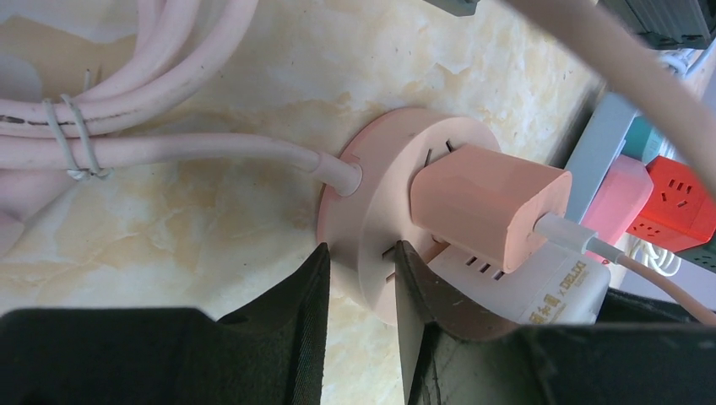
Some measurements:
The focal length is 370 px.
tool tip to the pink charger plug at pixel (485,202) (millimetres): 53
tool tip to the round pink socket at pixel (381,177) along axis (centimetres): 1.3
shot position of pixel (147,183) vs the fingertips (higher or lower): higher
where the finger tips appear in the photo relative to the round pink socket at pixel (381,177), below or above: below
